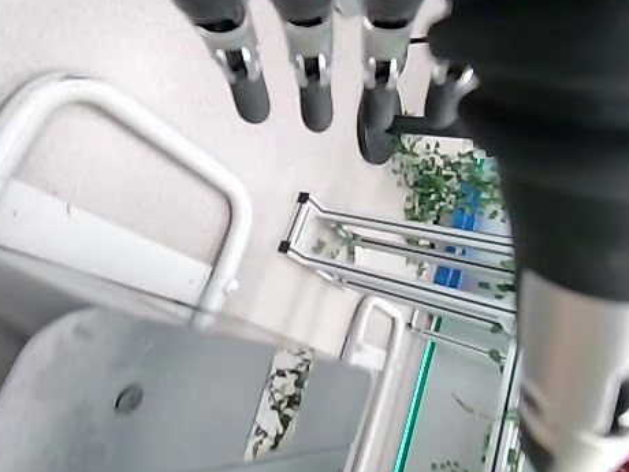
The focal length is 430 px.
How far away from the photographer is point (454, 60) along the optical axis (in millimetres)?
65

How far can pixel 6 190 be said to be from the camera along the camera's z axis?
53.0 centimetres

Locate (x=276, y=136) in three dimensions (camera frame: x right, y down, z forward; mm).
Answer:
(-77, -211, 928)

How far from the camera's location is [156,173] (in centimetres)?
69.2

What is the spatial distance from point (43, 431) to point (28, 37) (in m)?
0.47

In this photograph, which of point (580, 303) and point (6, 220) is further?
point (6, 220)

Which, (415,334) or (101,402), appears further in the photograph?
(415,334)

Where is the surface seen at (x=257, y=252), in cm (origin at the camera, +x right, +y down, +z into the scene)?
(-11.7, 3.5, 92.0)

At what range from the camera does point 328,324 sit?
1.20 m

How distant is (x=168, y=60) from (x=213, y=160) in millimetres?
160

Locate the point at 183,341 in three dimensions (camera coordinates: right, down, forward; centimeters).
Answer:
(-10.4, 8.5, 35.6)

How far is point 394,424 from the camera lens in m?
1.54

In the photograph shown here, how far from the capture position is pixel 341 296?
1.24 m

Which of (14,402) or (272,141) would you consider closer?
(14,402)

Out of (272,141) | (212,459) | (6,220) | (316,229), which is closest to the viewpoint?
(212,459)

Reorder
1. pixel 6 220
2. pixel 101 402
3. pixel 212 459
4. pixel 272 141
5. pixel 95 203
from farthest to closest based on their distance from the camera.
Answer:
pixel 272 141, pixel 95 203, pixel 6 220, pixel 212 459, pixel 101 402

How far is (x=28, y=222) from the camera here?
1.812 feet

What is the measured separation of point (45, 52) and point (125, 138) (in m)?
0.13

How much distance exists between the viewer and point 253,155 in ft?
2.88

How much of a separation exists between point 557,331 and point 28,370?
0.28 meters

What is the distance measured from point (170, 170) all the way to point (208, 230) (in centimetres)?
13.0

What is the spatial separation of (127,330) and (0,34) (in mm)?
418

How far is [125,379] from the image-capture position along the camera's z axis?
313 mm
